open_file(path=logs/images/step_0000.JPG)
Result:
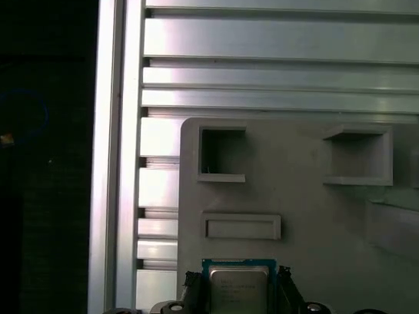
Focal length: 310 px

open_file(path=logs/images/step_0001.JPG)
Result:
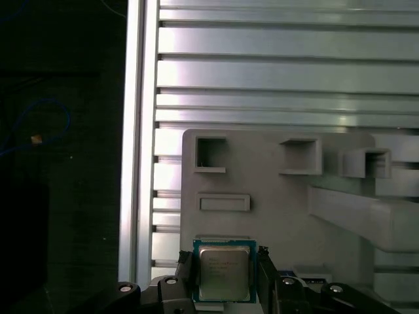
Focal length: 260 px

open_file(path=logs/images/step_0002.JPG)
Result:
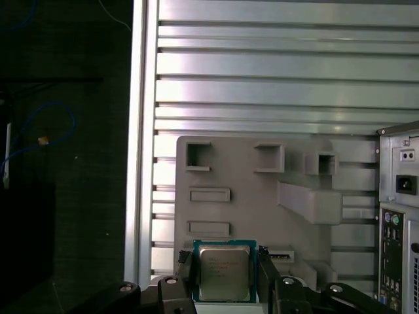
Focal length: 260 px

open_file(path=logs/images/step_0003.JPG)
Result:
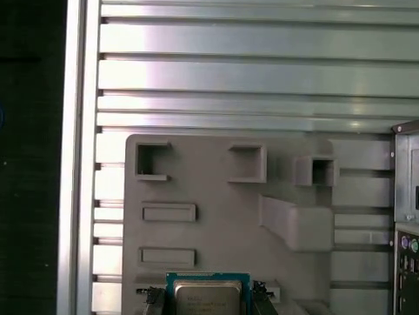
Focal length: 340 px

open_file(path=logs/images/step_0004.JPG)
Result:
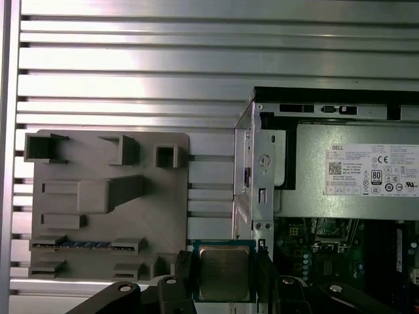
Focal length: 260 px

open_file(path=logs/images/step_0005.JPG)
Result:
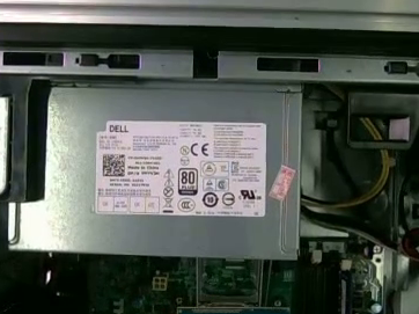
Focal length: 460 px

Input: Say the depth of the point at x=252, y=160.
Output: Approx. 20.9 centimeters.
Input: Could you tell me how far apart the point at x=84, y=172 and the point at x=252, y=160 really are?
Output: Approx. 7.7 centimeters.
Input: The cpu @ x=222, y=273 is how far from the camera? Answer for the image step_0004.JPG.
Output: Approx. 14.5 centimeters.
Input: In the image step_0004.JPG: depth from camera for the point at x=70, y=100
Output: Approx. 37.4 centimeters.
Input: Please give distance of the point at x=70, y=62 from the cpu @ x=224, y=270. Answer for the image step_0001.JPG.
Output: Approx. 129.7 centimeters.
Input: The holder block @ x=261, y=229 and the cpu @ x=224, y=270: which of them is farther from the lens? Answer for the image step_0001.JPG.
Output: The holder block.
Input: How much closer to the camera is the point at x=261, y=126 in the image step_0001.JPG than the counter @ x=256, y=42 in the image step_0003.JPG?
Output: 8.0 centimeters.
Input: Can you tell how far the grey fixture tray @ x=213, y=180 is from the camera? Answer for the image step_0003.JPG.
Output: Approx. 36.1 centimeters.
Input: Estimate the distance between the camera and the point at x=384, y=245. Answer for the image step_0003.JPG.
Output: Approx. 37.4 centimeters.
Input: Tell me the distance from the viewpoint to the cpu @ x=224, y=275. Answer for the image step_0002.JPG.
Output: Approx. 14.8 centimeters.
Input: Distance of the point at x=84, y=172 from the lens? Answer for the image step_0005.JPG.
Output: Approx. 20.9 centimeters.
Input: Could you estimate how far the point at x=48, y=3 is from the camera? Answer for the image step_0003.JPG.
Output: Approx. 121.0 centimeters.
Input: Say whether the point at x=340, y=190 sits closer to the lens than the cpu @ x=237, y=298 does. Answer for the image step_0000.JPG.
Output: No.
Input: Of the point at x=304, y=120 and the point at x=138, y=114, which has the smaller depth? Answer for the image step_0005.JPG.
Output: The point at x=138, y=114.
